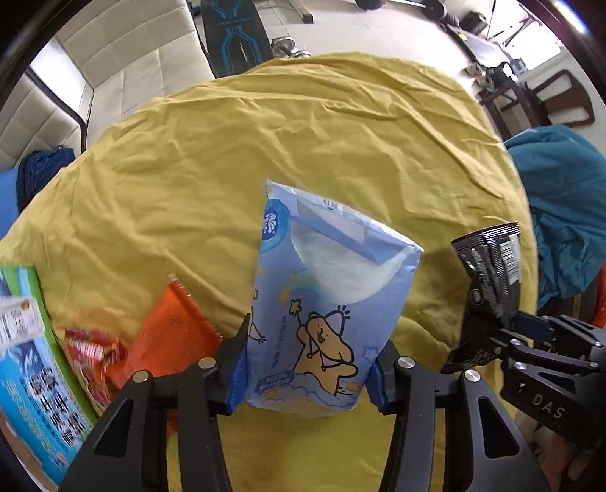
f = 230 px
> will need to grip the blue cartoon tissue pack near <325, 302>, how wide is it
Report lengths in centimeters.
The span of the blue cartoon tissue pack near <325, 302> from edge to edge is 5.6cm.
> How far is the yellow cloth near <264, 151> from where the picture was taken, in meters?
The yellow cloth near <264, 151> sits 0.140m from the camera.
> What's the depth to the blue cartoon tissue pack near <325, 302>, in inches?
From where the picture was taken, the blue cartoon tissue pack near <325, 302> is about 3.3in away.
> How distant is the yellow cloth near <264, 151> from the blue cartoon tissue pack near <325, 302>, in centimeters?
The vector from the blue cartoon tissue pack near <325, 302> to the yellow cloth near <264, 151> has a length of 10.8cm.
